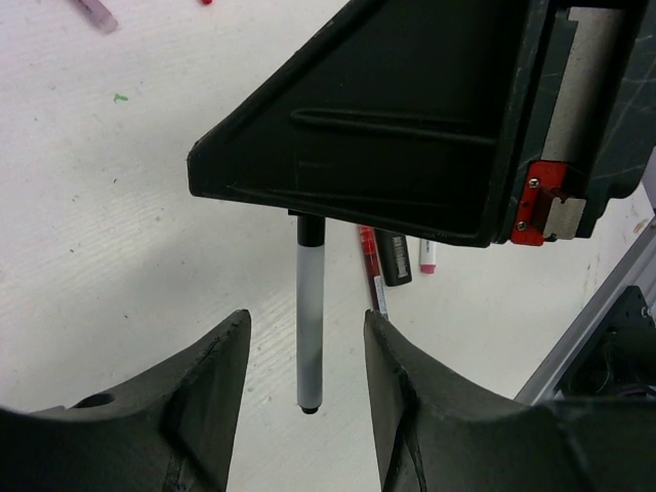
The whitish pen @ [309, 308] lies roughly 13 mm from the fingertips.
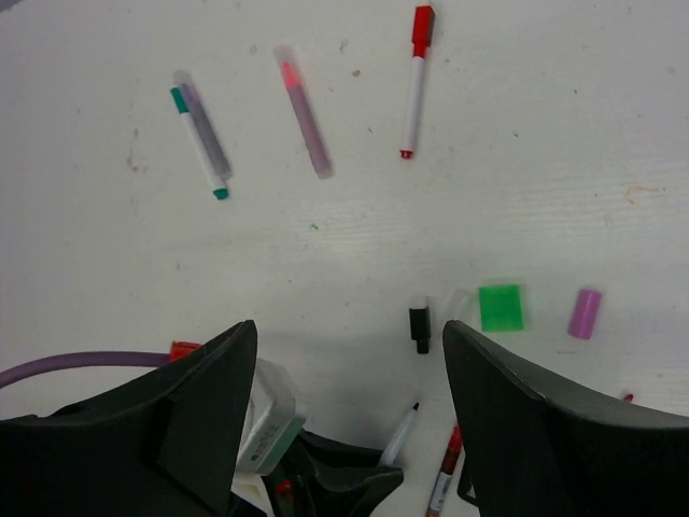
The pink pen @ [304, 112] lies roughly 244 mm from the fingertips.
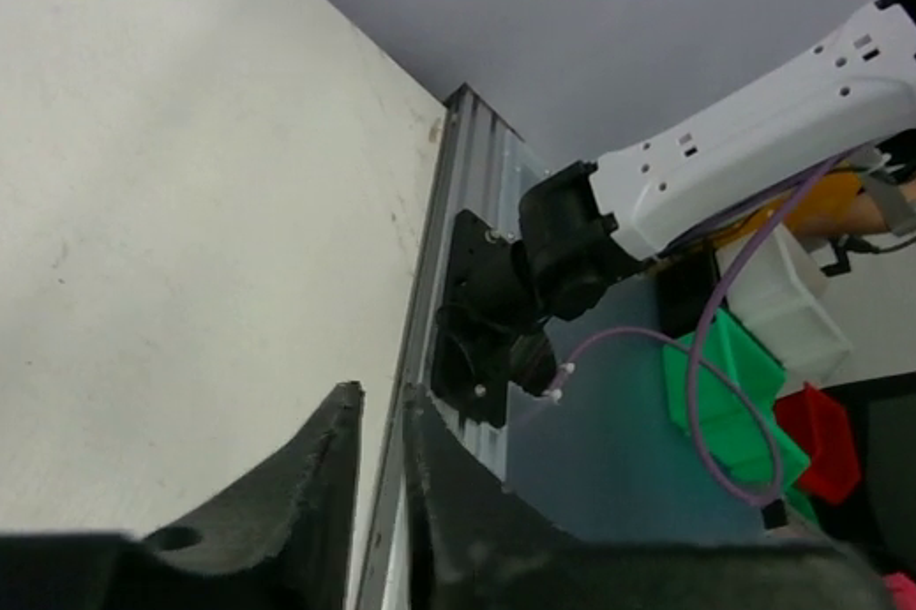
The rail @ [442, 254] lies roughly 426 mm from the fingertips.
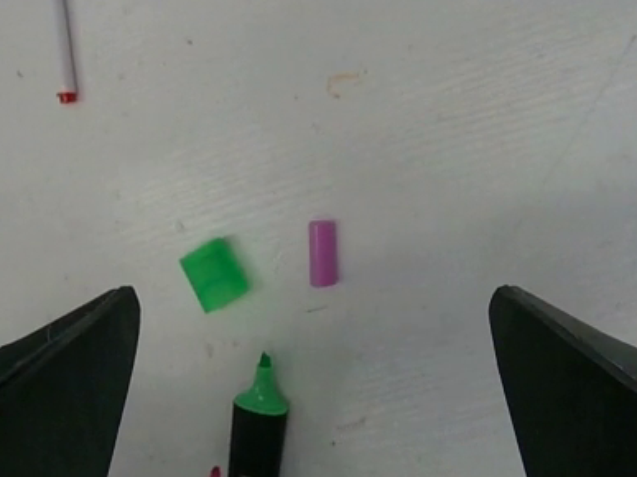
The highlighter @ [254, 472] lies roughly 201 mm from the fingertips.
